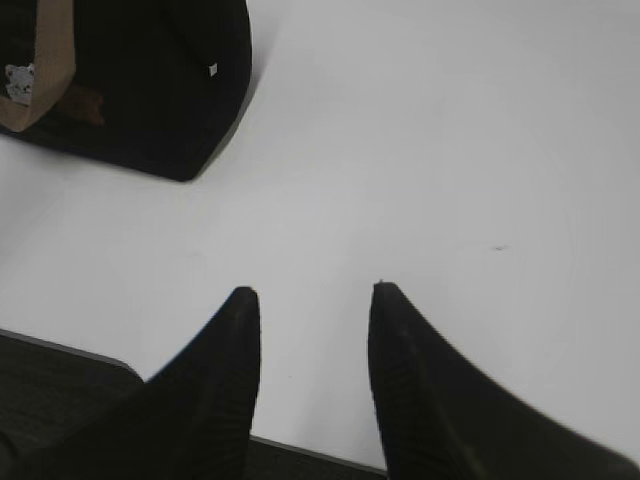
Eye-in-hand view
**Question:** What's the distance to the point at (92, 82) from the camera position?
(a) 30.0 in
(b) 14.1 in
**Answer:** b

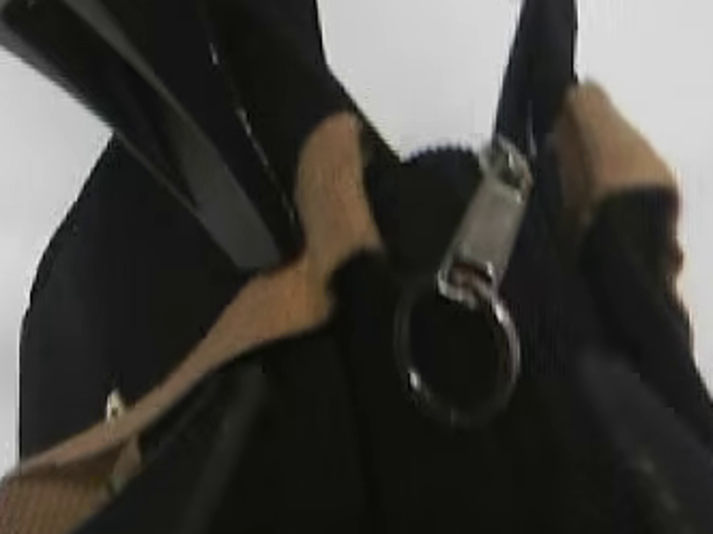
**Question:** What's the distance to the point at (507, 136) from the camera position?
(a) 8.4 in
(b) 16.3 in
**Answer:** a

